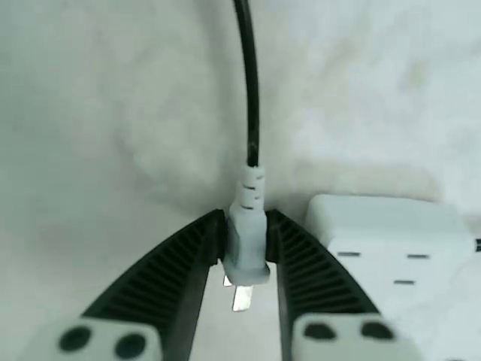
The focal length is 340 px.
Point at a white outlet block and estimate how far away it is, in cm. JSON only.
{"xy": [391, 232], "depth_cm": 10.4}
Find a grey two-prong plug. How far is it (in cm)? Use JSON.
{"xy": [246, 248], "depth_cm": 11.3}
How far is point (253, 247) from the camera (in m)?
0.113
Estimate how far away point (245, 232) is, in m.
0.110
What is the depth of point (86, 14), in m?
0.085
